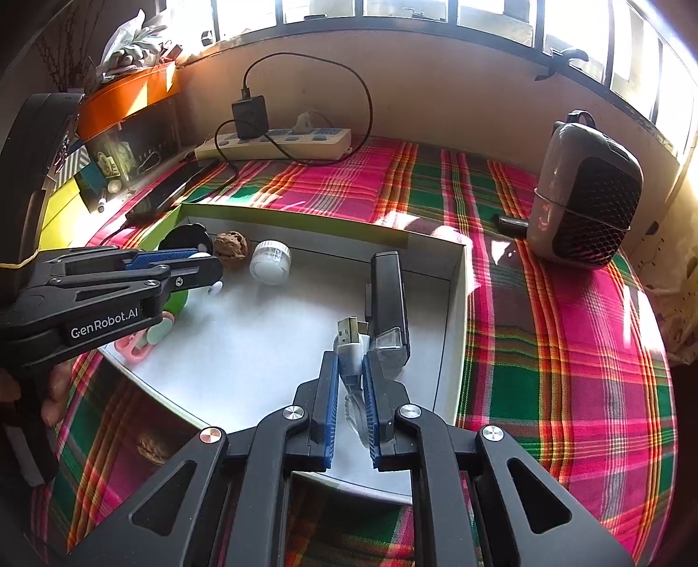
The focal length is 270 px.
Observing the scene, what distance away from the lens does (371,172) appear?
0.302 meters

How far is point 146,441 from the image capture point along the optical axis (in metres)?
0.110

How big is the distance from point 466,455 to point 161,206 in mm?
358

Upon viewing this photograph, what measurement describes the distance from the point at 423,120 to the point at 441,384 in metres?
0.399

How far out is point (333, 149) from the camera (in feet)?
1.036

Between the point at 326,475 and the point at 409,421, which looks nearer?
the point at 409,421

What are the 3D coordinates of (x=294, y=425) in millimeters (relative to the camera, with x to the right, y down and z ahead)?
(-16, 40, 73)

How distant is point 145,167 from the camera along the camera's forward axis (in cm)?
37.9

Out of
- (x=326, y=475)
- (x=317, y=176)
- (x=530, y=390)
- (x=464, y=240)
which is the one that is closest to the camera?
(x=326, y=475)

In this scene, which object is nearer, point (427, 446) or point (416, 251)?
point (427, 446)

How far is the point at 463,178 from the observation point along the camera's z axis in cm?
30.1

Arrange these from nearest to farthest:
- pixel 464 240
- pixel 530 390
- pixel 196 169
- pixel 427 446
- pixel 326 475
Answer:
pixel 427 446
pixel 326 475
pixel 530 390
pixel 464 240
pixel 196 169

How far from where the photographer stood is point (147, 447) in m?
0.108

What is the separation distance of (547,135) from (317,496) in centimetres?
51.8

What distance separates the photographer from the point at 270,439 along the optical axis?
66 mm

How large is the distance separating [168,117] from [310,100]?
0.310 meters

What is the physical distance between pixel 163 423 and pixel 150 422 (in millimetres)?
11

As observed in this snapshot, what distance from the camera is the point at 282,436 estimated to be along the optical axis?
68 mm

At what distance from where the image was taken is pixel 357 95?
348mm

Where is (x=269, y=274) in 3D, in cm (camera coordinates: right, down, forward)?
(-5.1, -1.2, 17.2)

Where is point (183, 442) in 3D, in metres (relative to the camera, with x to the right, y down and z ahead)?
(-0.094, 0.085, 0.114)

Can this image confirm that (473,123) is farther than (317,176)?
Yes

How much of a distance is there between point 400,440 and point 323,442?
0.076ft
